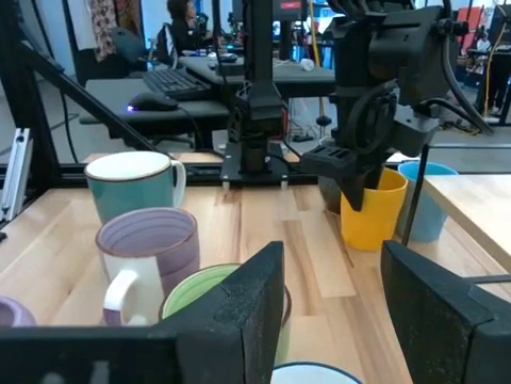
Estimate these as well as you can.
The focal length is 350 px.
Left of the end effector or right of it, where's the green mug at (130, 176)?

Looks like left.

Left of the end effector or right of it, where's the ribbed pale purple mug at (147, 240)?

Looks like left.

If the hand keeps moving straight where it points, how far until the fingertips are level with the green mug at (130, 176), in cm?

27 centimeters forward.

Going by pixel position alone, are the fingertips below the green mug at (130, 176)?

Yes.

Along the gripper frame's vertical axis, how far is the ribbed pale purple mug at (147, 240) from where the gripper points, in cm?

You'd move 11 centimeters down.

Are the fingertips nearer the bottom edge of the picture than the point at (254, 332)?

No.

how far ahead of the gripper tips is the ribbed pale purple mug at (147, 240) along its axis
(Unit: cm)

Approximately 21 centimeters.

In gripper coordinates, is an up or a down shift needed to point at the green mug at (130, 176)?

Go down.

